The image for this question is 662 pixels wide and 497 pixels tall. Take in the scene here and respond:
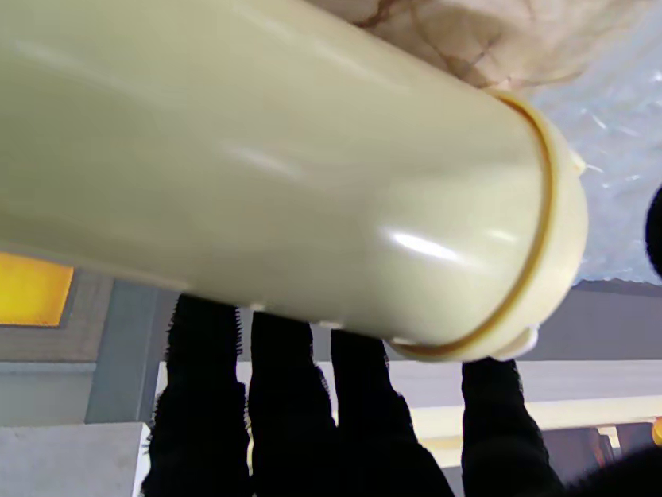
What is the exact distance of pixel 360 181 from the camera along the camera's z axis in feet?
0.276

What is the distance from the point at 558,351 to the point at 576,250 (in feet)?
0.939

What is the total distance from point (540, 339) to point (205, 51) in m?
0.358

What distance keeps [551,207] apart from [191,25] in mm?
86

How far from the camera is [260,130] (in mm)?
75

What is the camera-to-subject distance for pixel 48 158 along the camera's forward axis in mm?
73

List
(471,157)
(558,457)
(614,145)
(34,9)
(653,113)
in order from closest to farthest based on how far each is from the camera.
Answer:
(34,9) < (471,157) < (653,113) < (614,145) < (558,457)

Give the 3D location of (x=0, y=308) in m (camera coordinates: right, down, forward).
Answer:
(-0.175, 0.032, 0.256)

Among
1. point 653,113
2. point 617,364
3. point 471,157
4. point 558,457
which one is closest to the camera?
point 471,157

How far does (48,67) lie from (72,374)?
0.751ft

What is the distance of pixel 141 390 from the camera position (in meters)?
0.257

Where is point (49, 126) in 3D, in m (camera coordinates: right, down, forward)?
(-0.041, -0.018, 0.069)

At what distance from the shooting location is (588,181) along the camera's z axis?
0.687ft

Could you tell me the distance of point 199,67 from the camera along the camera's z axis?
0.236 feet

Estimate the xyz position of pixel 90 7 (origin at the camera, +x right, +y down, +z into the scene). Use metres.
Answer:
(-0.034, -0.035, 0.067)

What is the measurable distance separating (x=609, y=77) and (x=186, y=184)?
0.470 feet

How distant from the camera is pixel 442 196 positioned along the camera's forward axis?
3.65 inches

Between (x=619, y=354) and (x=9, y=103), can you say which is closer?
(x=9, y=103)

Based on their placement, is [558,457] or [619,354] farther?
[619,354]

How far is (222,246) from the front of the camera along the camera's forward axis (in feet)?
0.269

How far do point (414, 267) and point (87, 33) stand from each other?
69 millimetres

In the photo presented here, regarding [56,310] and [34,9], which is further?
[56,310]

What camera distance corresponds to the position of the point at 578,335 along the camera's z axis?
36.4 centimetres
